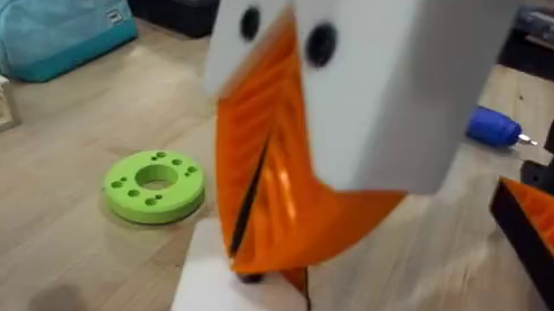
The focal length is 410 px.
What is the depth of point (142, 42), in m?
0.656
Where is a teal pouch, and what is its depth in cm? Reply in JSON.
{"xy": [57, 20], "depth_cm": 52.2}
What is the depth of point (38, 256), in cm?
31.9
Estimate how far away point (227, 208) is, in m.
0.163
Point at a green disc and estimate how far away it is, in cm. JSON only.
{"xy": [155, 180], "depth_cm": 40.6}
